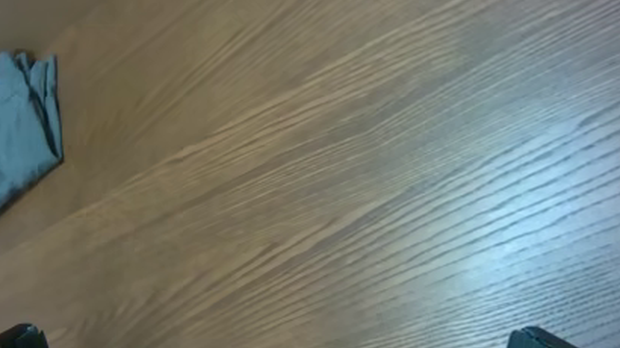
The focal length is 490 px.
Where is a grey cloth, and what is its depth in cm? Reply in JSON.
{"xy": [9, 152], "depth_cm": 83.3}
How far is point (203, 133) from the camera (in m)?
0.621
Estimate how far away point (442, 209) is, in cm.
42.7
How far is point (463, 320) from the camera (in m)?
0.396
